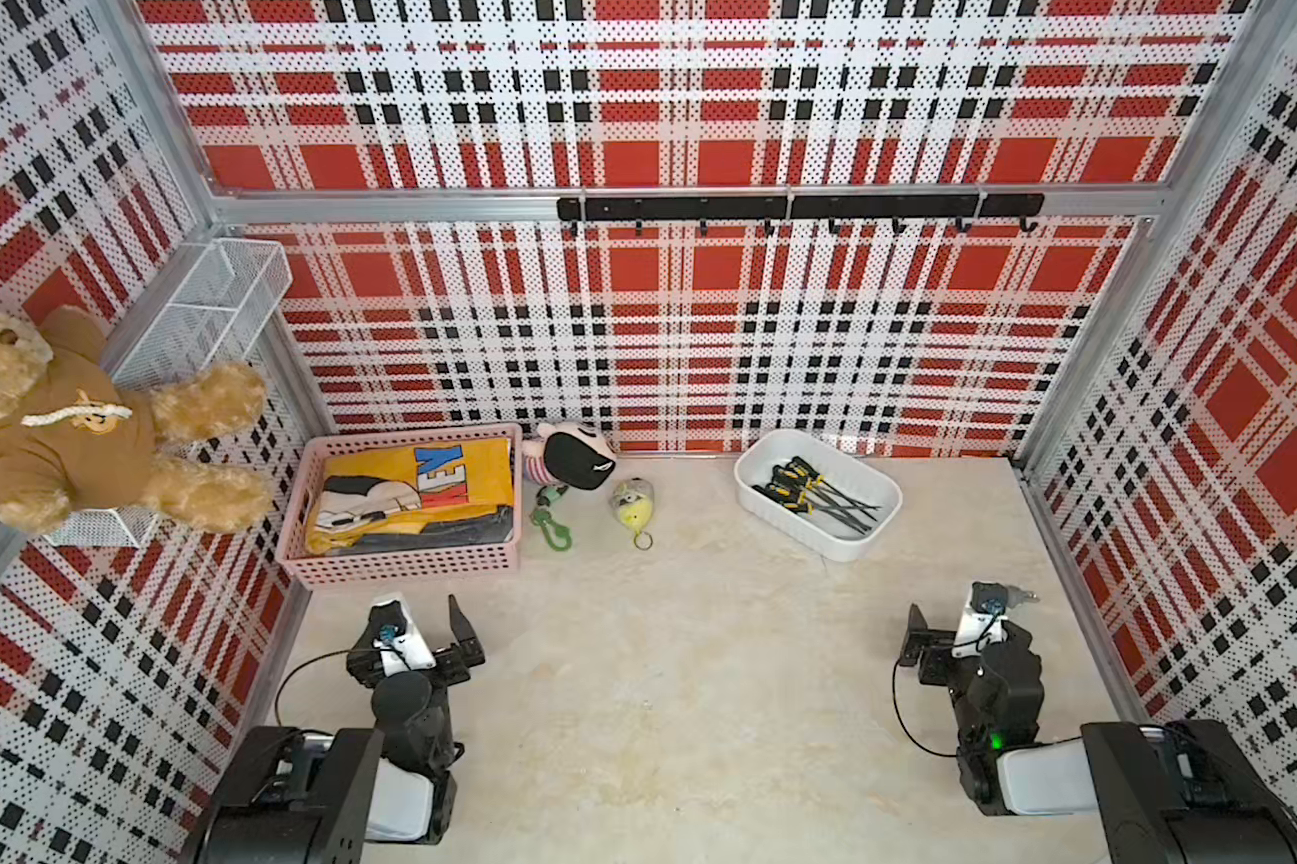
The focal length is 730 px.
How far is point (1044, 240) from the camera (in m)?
0.98
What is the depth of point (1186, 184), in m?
0.88
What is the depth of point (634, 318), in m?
1.08
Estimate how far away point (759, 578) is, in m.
1.09
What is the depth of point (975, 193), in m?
0.90
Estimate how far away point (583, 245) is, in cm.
98.6
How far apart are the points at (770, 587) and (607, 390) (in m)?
0.41
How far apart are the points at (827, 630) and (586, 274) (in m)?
0.60
